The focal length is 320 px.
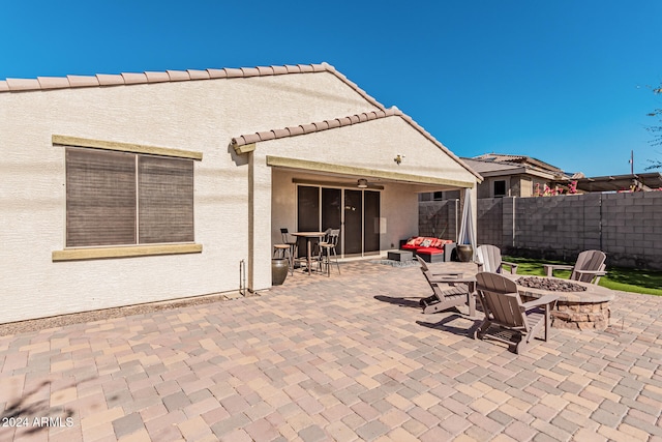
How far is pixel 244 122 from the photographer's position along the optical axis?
7629 mm

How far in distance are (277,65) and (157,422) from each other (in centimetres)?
819

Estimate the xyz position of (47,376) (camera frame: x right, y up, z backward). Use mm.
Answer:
(-3180, -1738, -3529)

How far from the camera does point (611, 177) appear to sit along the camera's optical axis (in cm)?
1602

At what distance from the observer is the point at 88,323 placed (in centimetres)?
529

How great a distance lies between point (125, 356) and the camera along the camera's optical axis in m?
4.03

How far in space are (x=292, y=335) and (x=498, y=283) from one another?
303 centimetres

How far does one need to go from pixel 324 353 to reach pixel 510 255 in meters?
13.1

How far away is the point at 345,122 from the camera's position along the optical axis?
8.96 metres

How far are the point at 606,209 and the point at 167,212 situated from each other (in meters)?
14.4

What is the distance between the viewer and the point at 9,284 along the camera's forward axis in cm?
523

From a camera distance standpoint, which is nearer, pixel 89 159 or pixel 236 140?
pixel 89 159

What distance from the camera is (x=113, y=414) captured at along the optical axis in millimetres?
2811

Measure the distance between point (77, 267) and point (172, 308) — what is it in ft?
5.90

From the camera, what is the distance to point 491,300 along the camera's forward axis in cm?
443

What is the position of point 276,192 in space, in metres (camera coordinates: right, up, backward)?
(-1.87, 1.00, -10.85)

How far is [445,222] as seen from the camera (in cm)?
1608

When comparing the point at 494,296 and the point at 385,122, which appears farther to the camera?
the point at 385,122

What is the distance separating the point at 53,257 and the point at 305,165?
5377 mm

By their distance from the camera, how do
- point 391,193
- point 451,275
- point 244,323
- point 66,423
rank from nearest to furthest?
1. point 66,423
2. point 244,323
3. point 451,275
4. point 391,193

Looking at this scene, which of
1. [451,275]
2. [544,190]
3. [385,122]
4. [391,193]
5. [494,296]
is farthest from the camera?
[544,190]

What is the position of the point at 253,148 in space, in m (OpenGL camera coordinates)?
(-1.77, 1.66, -7.23)

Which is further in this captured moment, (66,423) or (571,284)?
(571,284)
